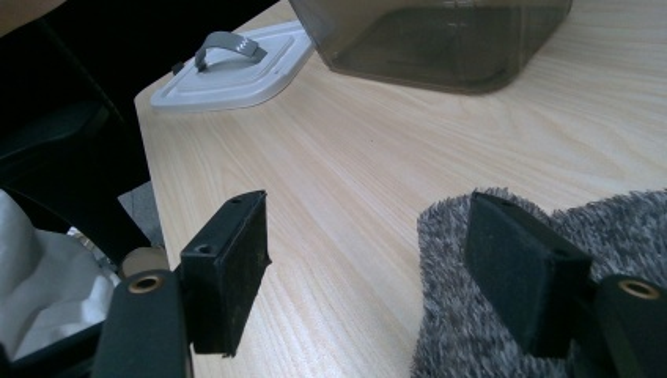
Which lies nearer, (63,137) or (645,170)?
(645,170)

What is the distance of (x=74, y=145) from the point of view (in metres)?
0.391

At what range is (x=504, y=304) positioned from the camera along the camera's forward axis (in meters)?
0.079

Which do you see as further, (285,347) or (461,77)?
(461,77)

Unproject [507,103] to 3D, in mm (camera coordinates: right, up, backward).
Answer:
(118, 58, -230)

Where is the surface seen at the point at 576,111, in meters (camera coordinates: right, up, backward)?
(0.147, 0.047, -0.204)

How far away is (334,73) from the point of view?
0.350m

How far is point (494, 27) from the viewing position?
0.205m

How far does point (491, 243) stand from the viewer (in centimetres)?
8.6

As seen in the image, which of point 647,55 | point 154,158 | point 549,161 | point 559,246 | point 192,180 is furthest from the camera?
point 154,158

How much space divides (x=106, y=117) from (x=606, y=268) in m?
0.504

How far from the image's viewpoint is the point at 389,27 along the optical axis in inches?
9.74

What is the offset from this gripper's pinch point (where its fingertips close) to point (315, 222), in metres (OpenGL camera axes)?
(-0.020, -0.016, -0.113)

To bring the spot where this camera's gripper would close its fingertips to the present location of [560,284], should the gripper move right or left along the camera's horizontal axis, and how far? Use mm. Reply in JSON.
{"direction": "right", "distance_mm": 35}

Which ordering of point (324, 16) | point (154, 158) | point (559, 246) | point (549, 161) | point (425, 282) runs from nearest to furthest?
point (559, 246) < point (425, 282) < point (549, 161) < point (324, 16) < point (154, 158)

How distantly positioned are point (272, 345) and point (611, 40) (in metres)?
0.293

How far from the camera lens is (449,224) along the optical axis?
15.0cm

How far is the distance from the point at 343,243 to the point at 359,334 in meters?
0.056

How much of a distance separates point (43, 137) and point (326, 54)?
13.32 inches

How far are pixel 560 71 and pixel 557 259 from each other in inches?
8.70

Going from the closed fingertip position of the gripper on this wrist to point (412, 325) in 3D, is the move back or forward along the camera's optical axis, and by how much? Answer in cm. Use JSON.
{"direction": "forward", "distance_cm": 4.8}

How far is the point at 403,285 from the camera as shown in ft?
0.571

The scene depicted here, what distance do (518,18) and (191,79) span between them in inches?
16.14

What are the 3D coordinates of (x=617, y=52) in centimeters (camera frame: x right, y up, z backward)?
(18.6, 8.9, -22.2)

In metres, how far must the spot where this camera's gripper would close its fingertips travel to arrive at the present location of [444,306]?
0.064

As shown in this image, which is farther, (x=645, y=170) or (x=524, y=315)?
(x=645, y=170)

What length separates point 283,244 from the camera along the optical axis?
0.733 ft
